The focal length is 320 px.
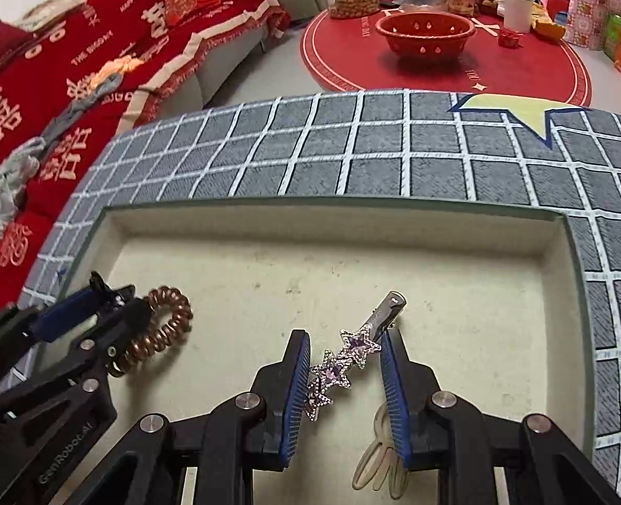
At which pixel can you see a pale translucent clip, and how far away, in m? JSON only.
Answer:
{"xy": [378, 470], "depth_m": 0.103}

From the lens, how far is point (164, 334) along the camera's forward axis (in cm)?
15.3

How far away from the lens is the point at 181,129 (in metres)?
0.307

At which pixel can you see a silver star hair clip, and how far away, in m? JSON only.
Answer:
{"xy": [352, 355], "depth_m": 0.124}

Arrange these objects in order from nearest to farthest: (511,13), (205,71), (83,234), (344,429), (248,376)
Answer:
1. (344,429)
2. (248,376)
3. (83,234)
4. (511,13)
5. (205,71)

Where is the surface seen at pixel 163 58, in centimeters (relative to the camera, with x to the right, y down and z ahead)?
(-59.7, -75.6, 100.2)

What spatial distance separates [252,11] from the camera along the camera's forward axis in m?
1.399

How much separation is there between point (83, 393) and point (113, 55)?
1.790m

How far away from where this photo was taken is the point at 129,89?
2.847 ft

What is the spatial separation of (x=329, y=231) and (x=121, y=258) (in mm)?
166

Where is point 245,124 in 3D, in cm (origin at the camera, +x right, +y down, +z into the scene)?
(-6.1, -11.7, 27.4)

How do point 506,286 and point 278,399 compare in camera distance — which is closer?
point 278,399

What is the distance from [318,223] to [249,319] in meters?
0.059

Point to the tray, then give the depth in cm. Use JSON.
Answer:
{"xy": [331, 227], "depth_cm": 15.8}

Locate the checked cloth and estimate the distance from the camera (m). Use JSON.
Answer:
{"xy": [404, 154], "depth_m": 0.197}

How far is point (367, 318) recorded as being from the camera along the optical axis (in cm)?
14.2

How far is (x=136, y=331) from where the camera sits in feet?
0.472

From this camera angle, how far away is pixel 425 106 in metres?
0.224

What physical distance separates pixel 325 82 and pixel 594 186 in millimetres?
481

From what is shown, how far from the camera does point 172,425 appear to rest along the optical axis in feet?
0.236

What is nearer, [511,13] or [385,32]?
[385,32]
